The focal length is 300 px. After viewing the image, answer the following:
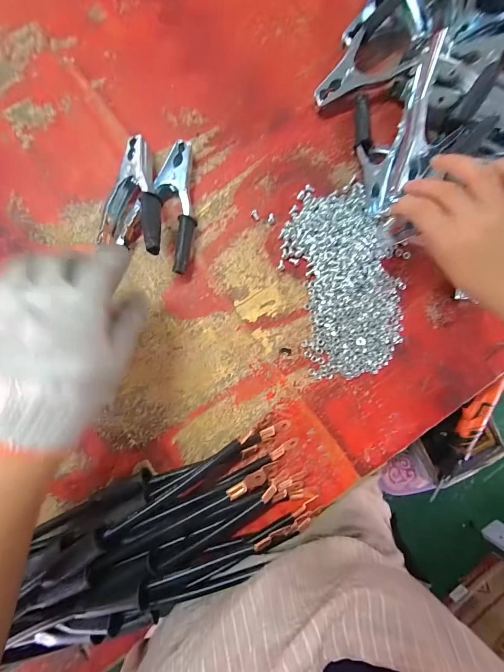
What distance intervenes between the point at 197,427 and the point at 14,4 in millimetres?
544

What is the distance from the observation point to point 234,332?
13.14 inches

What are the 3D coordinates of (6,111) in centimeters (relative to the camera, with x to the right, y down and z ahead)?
(-28.1, -25.8, 34.0)

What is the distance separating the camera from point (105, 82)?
1.154 feet

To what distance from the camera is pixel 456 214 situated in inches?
9.69

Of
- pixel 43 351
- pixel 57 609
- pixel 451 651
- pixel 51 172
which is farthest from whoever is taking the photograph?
pixel 51 172

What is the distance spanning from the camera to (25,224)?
33.2cm

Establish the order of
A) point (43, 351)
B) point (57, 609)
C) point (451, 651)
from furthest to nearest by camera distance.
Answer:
point (57, 609) > point (43, 351) > point (451, 651)

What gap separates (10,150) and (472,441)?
0.855m

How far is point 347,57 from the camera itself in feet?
1.114

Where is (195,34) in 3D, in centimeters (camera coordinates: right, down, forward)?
(-6.9, -36.7, 36.2)

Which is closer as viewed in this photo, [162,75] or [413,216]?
[413,216]

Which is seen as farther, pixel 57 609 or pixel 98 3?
pixel 98 3

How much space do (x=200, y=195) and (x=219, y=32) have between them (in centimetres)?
21.0

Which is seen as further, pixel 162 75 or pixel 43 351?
pixel 162 75

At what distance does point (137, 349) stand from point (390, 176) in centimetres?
33.0

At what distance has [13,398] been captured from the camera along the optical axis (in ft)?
0.642

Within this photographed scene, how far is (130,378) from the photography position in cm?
32.3

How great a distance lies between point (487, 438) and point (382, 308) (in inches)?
19.40

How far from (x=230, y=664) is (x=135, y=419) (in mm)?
214

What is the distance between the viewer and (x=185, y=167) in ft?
1.073

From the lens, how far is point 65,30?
352 mm

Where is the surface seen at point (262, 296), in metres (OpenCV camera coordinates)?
(0.012, -0.046, 0.340)
